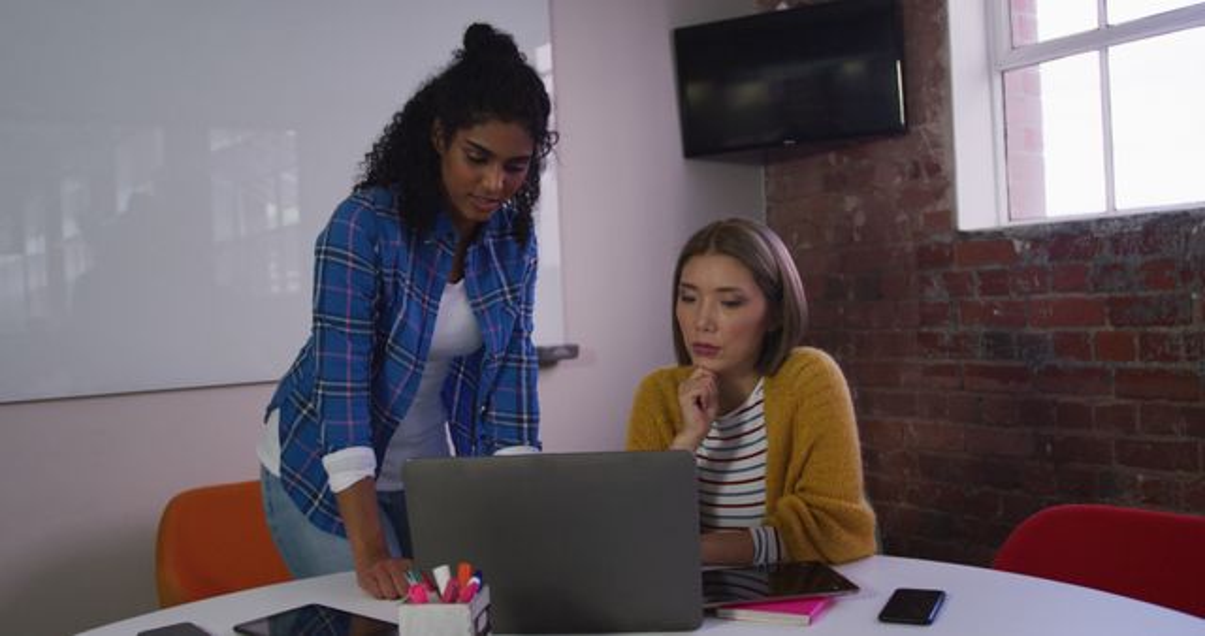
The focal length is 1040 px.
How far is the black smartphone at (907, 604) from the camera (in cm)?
116.0
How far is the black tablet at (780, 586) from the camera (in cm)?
124.6
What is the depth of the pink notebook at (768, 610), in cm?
115.4
